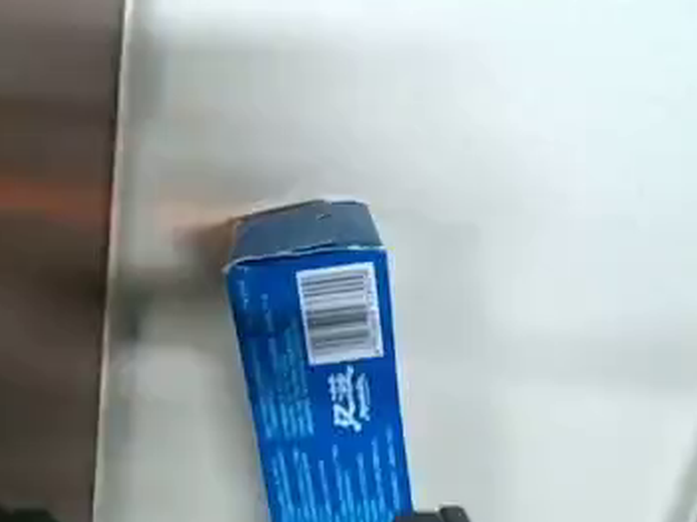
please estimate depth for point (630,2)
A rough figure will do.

0.29 meters

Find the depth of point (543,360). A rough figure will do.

0.33 meters

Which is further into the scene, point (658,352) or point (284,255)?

point (658,352)

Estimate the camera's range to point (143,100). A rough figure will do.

0.29 meters

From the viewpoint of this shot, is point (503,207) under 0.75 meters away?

yep

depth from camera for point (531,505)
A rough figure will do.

0.35 meters

